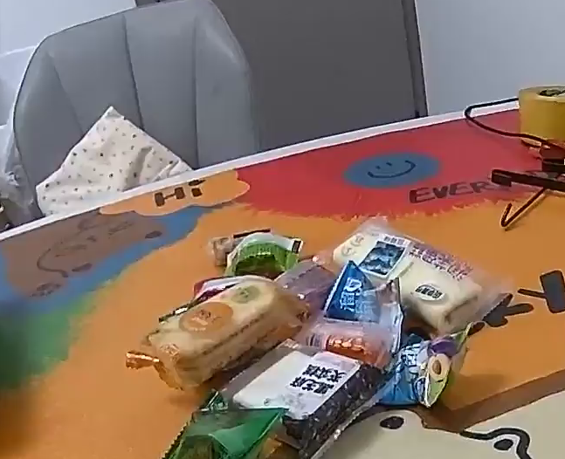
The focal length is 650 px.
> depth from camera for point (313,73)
The camera is 2190 mm from point (313,73).
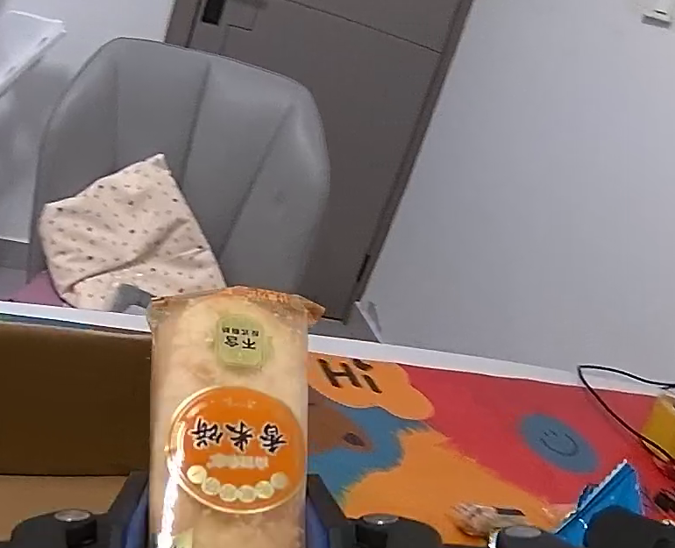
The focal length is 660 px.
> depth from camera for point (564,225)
The camera is 1488 mm from point (564,225).
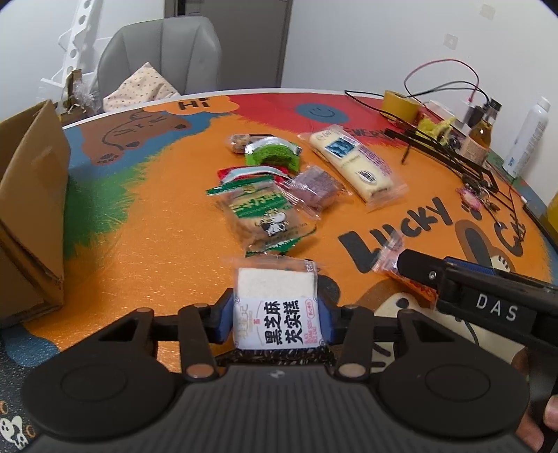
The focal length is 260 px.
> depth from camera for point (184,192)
The camera is 239 mm from point (184,192).
